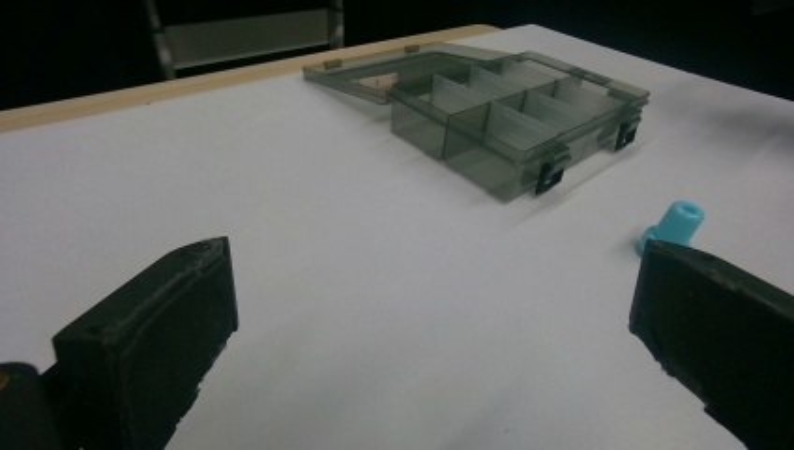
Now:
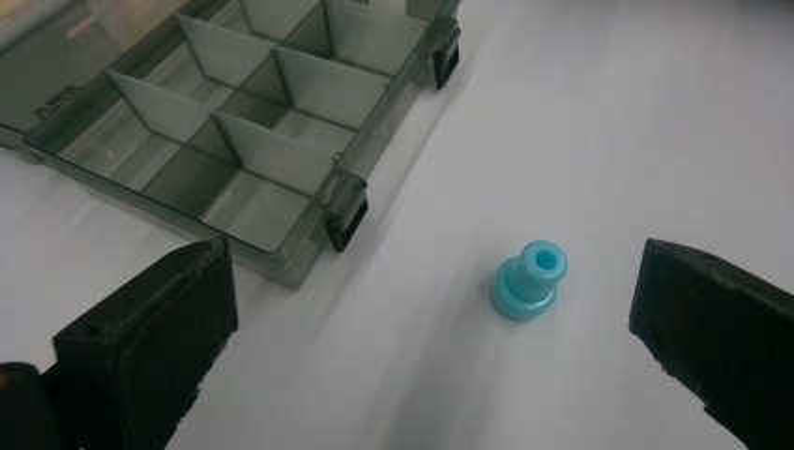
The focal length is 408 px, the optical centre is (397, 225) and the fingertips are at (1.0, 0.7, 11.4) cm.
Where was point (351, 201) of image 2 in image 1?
[561, 160]
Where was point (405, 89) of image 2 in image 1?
[599, 129]
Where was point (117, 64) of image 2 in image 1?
[438, 74]
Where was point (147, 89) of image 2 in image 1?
[452, 86]
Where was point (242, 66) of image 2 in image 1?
[504, 92]
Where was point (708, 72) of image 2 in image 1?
out of view
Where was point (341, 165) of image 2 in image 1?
[560, 139]
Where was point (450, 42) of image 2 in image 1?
[633, 121]
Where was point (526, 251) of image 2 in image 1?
[674, 205]
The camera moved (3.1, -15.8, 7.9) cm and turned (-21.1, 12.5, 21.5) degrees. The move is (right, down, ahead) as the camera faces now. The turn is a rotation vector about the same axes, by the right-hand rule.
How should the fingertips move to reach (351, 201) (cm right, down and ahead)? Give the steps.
Match in image 1: (561, 160)
Lens distortion: small
Without the rotation = (561, 160) rotated by (21.1, -12.5, -21.5) degrees = (415, -48)
Shift in y = -48 − 201 = -249 px
Pixels from centre = -48 − 225 = -273 px
Depth = (focal length × move down − pixels from centre × move ahead) / shift = (408 × (-15.8) − (-273) × 7.9) / (-249) = (-6446.4 − (-2156.7)) / (-249) = -4289.7 / (-249) = 17.2 cm
Right of the camera = (x − centre x) × depth / focal length = (351 − 397) × 17.2 / 408 = -1.9 cm
Down from the camera = (y − centre y) × depth / focal length = (201 − 225) × 17.2 / 408 = -1.0 cm
Offset = (right, down, depth) − fingertips = (-1.9, -1.0, 17.2) − (1.0, 0.7, 11.4) = (-2.9, -1.7, 5.8) cm
Is that point where the fingertips would close? no
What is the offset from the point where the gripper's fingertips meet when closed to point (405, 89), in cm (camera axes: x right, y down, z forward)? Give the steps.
Match in image 1: (599, 129)
Lens distortion: small
Without the rotation = (599, 129) rotated by (21.1, -12.5, -21.5) degrees = (444, -100)
Shift in y = -100 − 89 = -189 px
Pixels from centre = -100 − 225 = -325 px
Depth = (focal length × move down − pixels from centre × move ahead) / shift = (408 × (-15.8) − (-325) × 7.9) / (-189) = (-6446.4 − (-2567.5)) / (-189) = -3878.9 / (-189) = 20.5 cm
Right of the camera = (x − centre x) × depth / focal length = (405 − 397) × 20.5 / 408 = 0.4 cm
Down from the camera = (y − centre y) × depth / focal length = (89 − 225) × 20.5 / 408 = -6.8 cm
Offset = (right, down, depth) − fingertips = (0.4, -6.8, 20.5) − (1.0, 0.7, 11.4) = (-0.6, -7.5, 9.1) cm
Is that point where the fingertips would close? no
